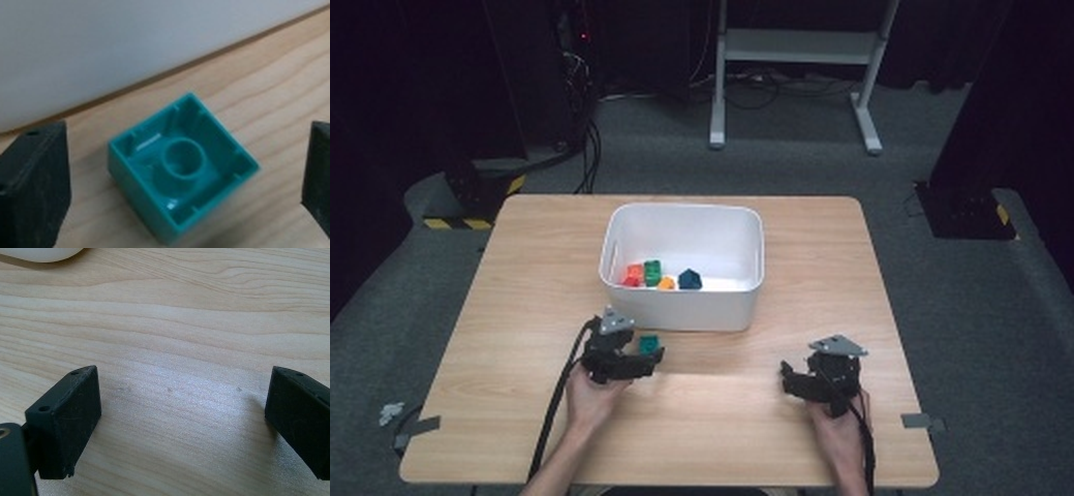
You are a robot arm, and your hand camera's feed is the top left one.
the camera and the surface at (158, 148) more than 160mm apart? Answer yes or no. No
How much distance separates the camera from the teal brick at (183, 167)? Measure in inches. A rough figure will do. 5in
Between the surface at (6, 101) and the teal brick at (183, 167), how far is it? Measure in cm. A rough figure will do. 5cm
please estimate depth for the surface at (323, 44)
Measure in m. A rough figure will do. 0.17m
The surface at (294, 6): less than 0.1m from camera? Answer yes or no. No
